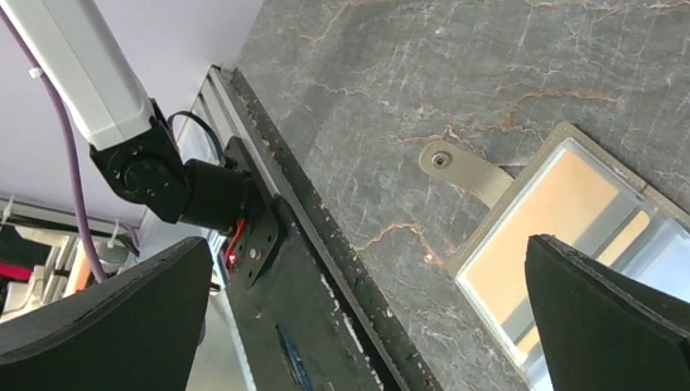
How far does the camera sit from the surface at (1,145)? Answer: 745 millimetres
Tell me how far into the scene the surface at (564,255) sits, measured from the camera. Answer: 121 millimetres
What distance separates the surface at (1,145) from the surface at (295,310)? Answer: 545 millimetres
